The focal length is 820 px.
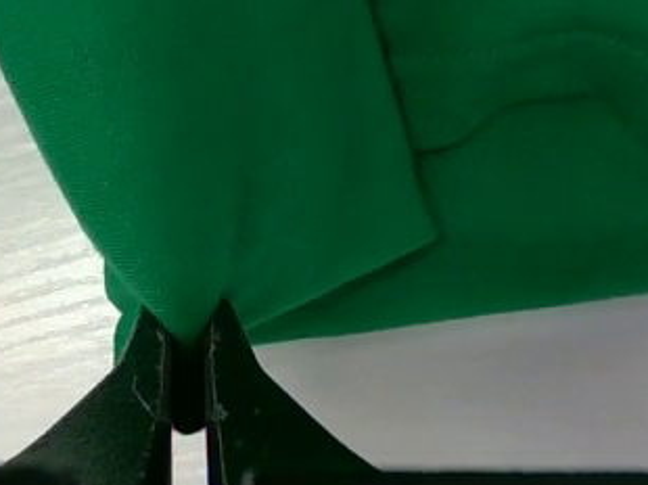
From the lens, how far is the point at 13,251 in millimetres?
191

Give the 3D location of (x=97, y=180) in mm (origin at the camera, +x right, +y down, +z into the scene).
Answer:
(-40, -11, 139)

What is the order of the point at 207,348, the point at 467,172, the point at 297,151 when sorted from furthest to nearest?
the point at 467,172 → the point at 297,151 → the point at 207,348

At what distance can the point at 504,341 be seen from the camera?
190mm

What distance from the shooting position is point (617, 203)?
18.1 cm

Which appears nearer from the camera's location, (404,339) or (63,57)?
(63,57)

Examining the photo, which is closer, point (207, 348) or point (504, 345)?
point (207, 348)

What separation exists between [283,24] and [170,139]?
0.111ft

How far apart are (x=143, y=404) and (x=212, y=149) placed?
0.193 ft

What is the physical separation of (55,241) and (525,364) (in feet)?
0.37

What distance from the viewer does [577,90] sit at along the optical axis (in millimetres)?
178

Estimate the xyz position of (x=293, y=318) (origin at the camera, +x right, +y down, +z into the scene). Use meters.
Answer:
(-0.007, 0.017, 0.185)

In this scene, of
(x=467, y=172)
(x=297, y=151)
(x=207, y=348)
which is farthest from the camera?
(x=467, y=172)

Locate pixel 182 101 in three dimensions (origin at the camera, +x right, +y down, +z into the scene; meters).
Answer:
(-0.025, -0.025, 0.142)

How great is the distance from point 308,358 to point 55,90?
8.7 cm

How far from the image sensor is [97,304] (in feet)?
0.63

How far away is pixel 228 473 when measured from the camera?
8.0 centimetres

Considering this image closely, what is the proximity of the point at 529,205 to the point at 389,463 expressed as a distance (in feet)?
0.22

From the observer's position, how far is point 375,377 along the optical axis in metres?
0.19

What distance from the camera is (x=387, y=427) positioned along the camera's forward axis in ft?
0.64

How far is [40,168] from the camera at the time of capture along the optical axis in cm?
18.7

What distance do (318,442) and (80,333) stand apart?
11.9 centimetres

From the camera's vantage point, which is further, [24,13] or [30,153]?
[30,153]
